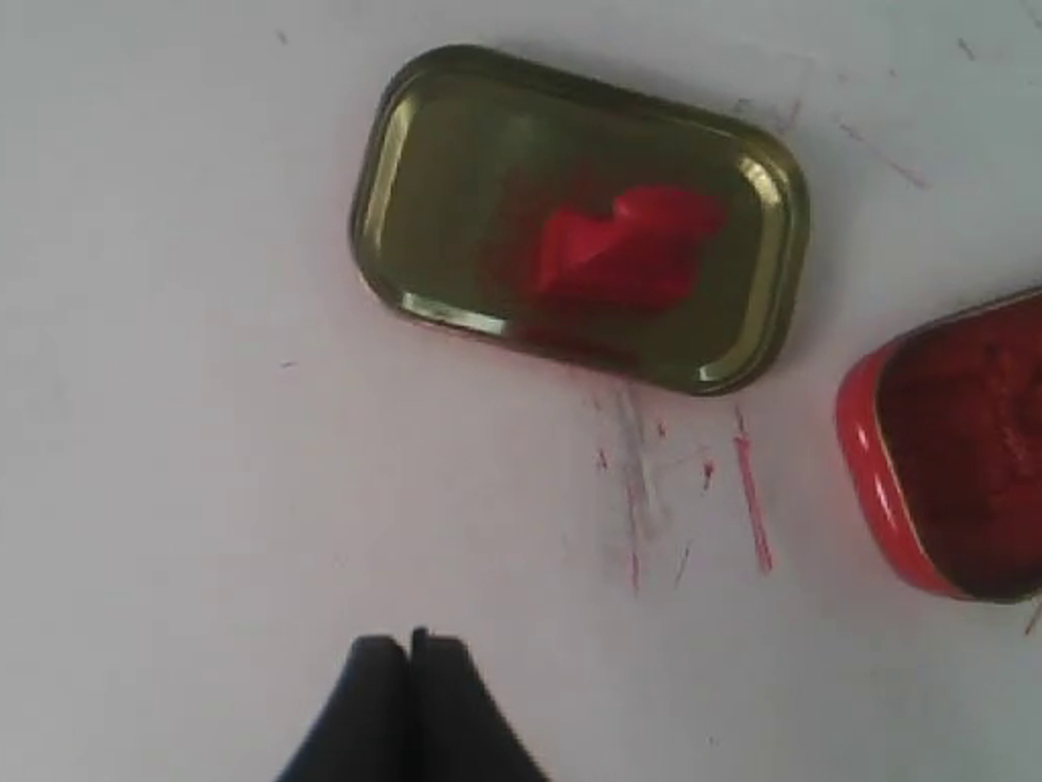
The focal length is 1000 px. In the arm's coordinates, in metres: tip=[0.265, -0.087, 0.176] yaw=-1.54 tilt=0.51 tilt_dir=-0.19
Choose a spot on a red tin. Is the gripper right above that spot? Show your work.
Red tin: at (941, 412)
Spot straight below the gripper: (328, 639)
Error right in the image ≈ 0.182 m
Error up in the image ≈ 0.066 m
Image right, in the arm's axes = (cos(yaw), sin(yaw)) = (cos(-1.54), sin(-1.54)) = (0.031, -1.000)
Image up, in the arm's axes = (-sin(yaw), cos(yaw)) = (1.000, 0.031)
Move = error right · image right + error up · image up = 0.182 · (0.031, -1.000) + 0.066 · (1.000, 0.031) = (0.072, -0.180) m
Target = tip + move = (0.265, -0.087) + (0.072, -0.180) = (0.337, -0.267) m
Distance to move = √(0.072² + (-0.180)²) = 0.194 m
Lined up (within 0.02 m)? 0.194 ≥ 0.02, so no
